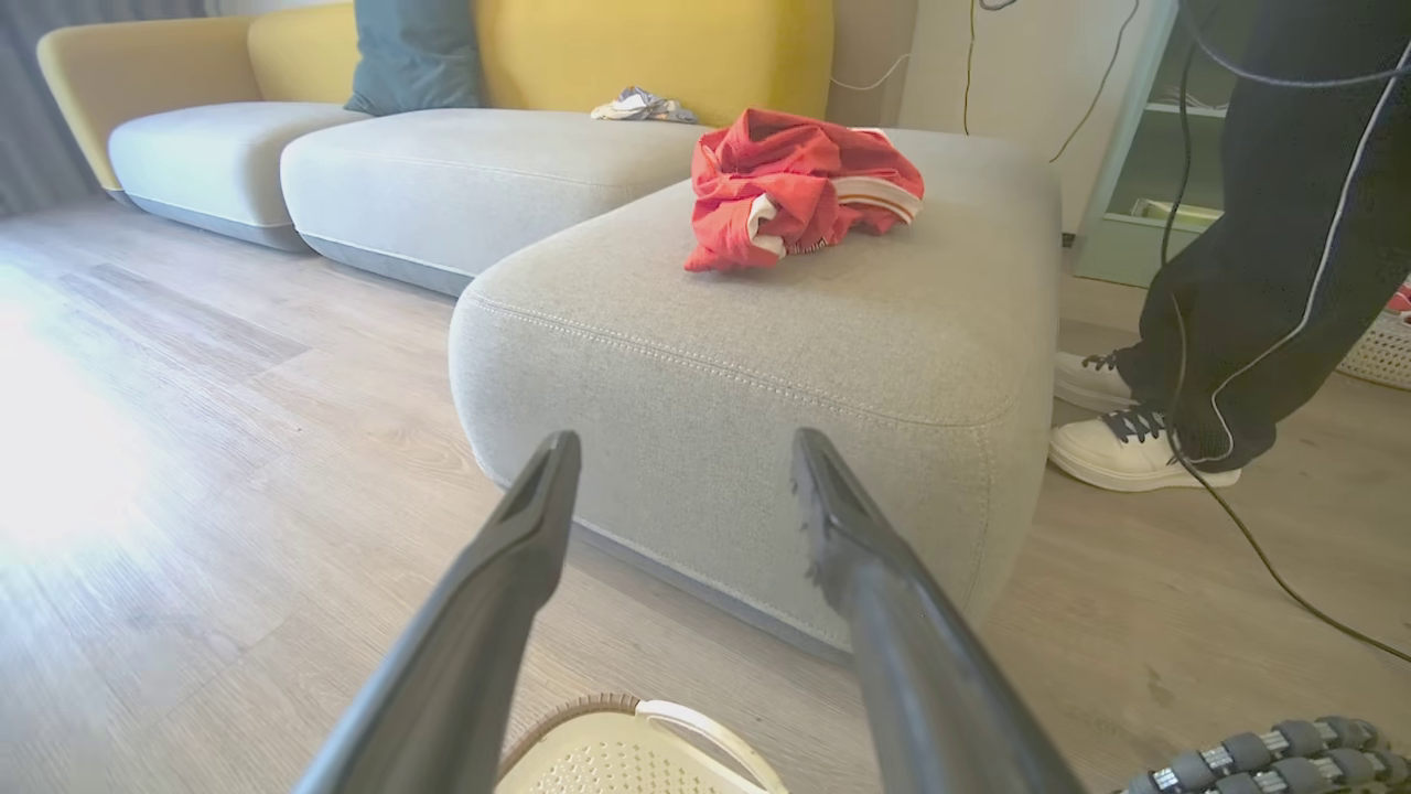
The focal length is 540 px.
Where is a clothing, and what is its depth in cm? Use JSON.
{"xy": [794, 188], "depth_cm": 44.9}
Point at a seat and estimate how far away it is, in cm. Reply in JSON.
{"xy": [773, 353], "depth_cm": 41.1}
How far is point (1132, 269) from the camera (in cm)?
139.2
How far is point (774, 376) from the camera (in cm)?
40.2
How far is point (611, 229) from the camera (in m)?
0.599
